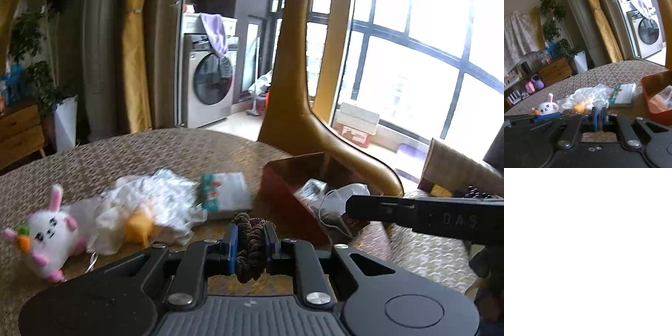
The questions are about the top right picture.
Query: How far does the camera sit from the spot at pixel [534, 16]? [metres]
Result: About 1.63 m
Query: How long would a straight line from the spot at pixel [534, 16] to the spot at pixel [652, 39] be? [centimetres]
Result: About 208 cm
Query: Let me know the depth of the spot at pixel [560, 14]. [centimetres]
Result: About 162 cm
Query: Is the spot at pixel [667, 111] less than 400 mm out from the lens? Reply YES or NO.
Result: YES
